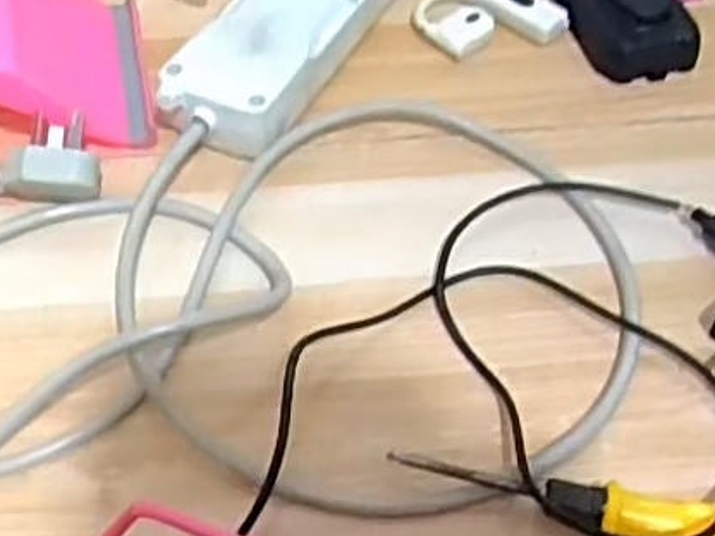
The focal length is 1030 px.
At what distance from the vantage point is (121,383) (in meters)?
0.377

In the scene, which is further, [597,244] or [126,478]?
[597,244]

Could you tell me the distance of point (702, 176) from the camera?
45.4 cm

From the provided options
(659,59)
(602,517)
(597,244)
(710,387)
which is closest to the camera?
(602,517)

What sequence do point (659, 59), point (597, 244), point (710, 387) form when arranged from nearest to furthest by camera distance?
point (710, 387) < point (597, 244) < point (659, 59)

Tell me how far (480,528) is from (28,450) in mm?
162

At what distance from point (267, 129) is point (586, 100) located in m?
0.153

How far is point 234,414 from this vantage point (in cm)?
38.0

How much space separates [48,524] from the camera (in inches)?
13.74

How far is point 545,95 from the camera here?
478 mm

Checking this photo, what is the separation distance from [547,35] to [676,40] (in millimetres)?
59

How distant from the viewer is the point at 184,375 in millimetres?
387

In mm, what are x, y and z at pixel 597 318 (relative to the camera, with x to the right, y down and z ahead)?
(93, 20, 402)

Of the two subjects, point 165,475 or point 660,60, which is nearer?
point 165,475

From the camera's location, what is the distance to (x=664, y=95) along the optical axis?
1.585 feet

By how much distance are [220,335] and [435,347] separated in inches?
3.25

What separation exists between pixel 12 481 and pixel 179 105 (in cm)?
16.8

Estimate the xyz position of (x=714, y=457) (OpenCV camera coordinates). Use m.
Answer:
(0.127, 0.068, 0.369)

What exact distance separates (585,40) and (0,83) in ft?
0.877

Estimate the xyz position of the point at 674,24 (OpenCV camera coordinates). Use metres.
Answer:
(0.147, -0.112, 0.481)

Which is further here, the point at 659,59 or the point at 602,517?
the point at 659,59

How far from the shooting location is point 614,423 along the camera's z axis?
37.8cm

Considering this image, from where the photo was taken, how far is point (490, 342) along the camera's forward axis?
0.391m
